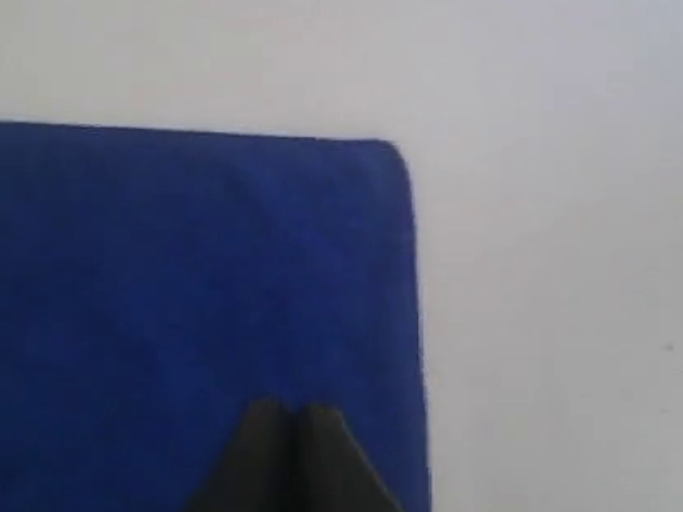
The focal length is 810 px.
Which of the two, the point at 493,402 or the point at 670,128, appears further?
the point at 670,128

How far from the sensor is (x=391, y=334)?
247 millimetres

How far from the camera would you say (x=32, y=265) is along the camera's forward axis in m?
0.223

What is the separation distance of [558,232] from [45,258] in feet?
0.562

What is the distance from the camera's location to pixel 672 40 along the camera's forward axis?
0.352 m

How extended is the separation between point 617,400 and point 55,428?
175 millimetres

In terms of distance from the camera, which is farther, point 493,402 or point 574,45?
point 574,45

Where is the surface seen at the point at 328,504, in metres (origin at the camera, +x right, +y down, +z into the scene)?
(-0.001, 0.027, 0.087)

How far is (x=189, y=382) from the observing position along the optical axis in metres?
0.225

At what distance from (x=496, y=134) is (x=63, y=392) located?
0.171 m

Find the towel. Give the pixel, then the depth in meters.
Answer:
[60, 350], 0.218 meters

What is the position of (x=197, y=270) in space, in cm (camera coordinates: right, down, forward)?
(-4.2, 0.4, 23.6)

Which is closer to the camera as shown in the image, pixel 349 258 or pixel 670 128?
pixel 349 258

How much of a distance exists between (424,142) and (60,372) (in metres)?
0.140

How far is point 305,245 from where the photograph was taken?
24.8 centimetres

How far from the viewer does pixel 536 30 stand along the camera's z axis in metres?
0.324

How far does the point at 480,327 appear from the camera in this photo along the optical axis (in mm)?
264

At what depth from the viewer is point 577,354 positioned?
274mm
